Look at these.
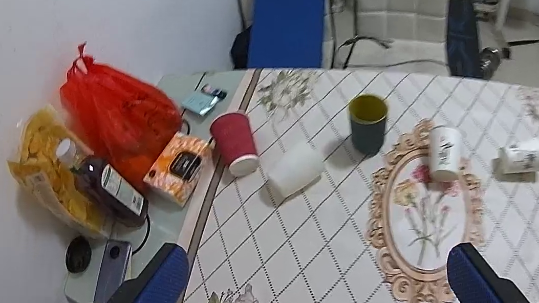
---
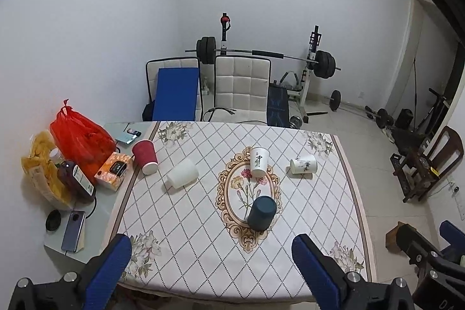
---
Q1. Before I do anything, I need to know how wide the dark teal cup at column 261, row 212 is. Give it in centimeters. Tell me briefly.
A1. 6.7cm or so.

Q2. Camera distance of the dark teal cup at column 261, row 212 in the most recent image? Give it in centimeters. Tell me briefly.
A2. Estimated at 47.6cm.

